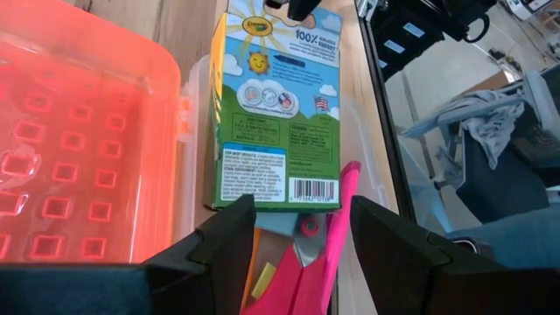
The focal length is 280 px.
**Question:** Which vertical adjustment, up or down in the camera picture, aims the jaws straight at the green-and-blue crayon box at <276, 104>?
**Answer:** up

**Question:** Lateral offset direction of the green-and-blue crayon box at <276, 104> relative to the TCP: left or right?
**Answer:** left

**Question:** By how much should the gripper move forward to bring its tips level with the green-and-blue crayon box at <276, 104>?
**Answer:** 2.3 inches

